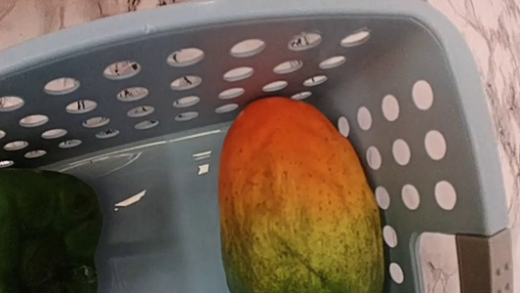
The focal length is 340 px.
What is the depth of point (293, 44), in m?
0.08
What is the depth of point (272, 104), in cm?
10.5
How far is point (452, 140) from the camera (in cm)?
8.2
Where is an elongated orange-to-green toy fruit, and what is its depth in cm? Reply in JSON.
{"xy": [298, 257], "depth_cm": 8.9}
